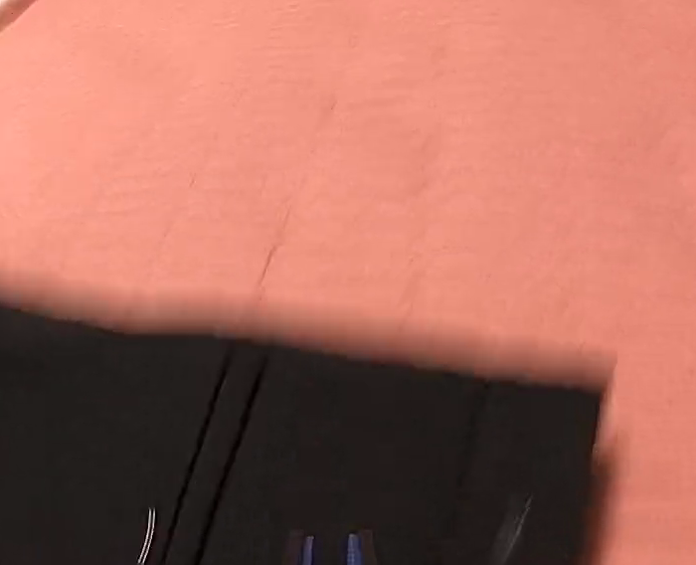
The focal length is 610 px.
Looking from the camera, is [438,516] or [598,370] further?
[598,370]

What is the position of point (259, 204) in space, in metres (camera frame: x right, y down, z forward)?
(-0.045, -0.040, 0.309)

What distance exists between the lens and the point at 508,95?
335mm

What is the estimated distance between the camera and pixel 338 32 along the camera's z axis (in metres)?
0.436

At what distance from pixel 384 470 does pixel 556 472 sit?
49mm

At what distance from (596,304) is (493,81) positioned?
0.589 ft

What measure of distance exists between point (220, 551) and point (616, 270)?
184 millimetres

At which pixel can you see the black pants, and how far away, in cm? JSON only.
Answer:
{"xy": [183, 540], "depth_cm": 16.6}

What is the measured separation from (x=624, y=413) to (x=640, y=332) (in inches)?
1.44

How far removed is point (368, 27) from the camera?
1.418 feet

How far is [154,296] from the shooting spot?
0.917 ft

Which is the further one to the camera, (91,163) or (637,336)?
(91,163)

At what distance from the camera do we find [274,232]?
29.1cm

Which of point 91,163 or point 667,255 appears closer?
point 667,255

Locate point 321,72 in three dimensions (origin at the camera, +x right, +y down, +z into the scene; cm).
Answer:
(-1.7, -14.2, 39.5)

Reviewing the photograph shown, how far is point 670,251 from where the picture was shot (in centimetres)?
23.7

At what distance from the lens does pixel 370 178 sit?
1.002 feet

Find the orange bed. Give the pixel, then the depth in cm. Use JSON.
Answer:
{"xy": [630, 142], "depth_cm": 28.9}

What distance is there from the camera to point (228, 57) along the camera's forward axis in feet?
1.471
